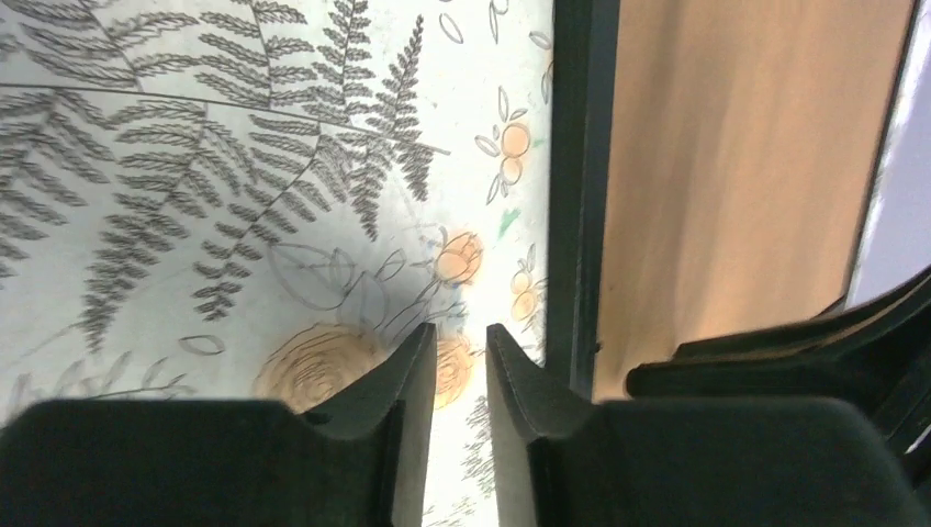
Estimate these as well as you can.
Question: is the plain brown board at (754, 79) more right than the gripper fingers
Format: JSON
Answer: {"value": true}

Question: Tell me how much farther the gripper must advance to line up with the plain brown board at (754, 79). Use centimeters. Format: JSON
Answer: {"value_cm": 15.3}

